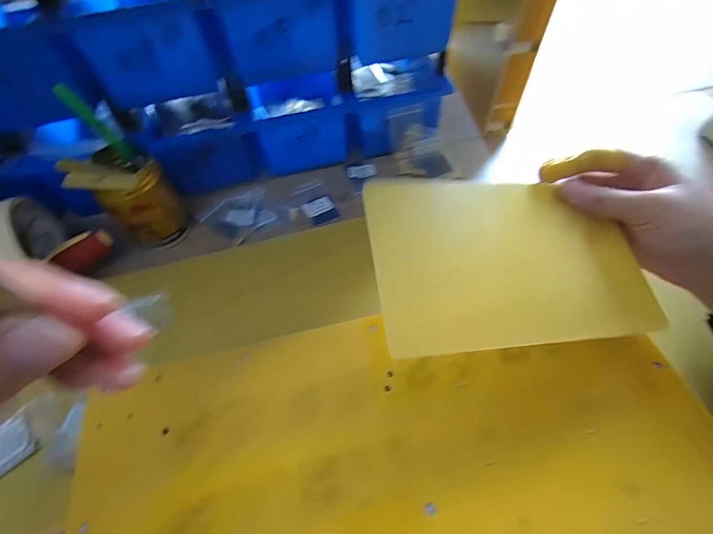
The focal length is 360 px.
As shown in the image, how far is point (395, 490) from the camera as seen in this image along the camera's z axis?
0.695 feet

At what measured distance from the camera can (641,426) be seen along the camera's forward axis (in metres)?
0.23

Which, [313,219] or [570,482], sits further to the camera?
[313,219]

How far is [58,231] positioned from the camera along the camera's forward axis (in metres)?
0.37

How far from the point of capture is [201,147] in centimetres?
37.4

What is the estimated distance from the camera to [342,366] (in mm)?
248

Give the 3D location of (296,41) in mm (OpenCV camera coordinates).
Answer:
(-54, -204, 327)

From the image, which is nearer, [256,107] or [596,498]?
[596,498]

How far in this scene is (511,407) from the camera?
0.789ft

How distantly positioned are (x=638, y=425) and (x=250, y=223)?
1.209 ft

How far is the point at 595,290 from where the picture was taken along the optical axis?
0.24m

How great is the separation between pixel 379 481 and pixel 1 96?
424mm

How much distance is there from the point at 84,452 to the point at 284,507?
0.429ft

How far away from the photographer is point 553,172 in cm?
26.0

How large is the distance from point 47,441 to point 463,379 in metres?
0.33

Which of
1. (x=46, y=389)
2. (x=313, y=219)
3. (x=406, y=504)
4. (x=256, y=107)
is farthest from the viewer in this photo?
(x=256, y=107)

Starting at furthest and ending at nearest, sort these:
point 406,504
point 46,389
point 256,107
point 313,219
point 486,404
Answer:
1. point 256,107
2. point 313,219
3. point 46,389
4. point 486,404
5. point 406,504

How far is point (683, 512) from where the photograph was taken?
0.685 feet

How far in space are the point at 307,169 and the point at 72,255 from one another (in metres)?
0.26

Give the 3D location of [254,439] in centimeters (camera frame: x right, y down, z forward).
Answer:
(-6.4, 10.7, 22.5)

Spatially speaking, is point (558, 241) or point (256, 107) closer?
point (558, 241)

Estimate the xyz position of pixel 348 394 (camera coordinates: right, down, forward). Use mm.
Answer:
(-5, 84, 239)

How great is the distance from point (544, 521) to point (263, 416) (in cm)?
17.5
